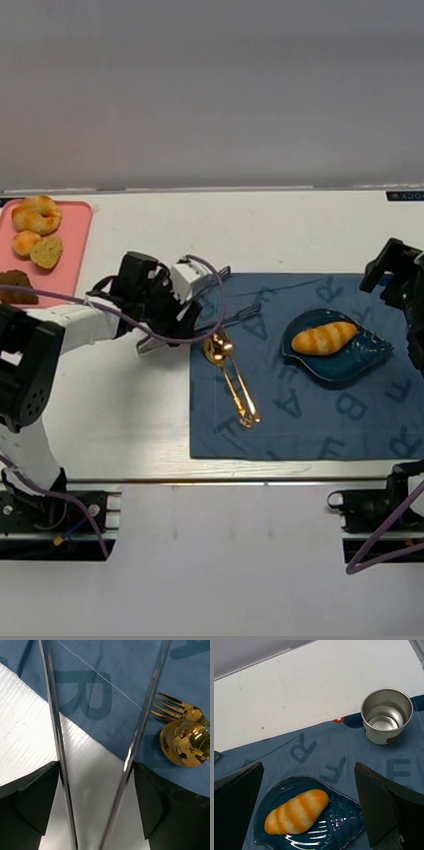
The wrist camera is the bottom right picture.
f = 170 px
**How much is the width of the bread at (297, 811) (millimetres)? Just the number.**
62

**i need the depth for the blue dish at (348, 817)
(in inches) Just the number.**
11.6

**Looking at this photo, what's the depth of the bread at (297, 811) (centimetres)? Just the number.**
29.4

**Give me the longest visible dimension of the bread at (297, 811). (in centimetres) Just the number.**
13.0

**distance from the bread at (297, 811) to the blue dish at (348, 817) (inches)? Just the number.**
3.5

